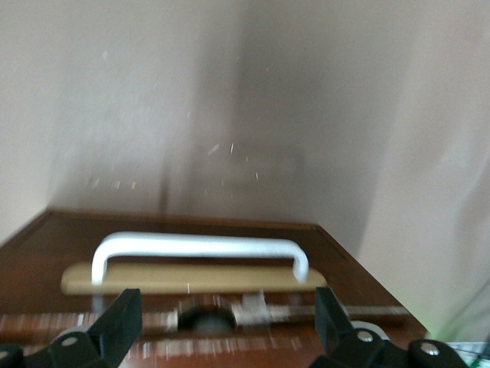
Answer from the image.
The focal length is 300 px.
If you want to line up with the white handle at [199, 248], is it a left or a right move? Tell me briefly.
Going by the photo, left.
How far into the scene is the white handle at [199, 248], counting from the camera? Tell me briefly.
Roughly 0.231m.
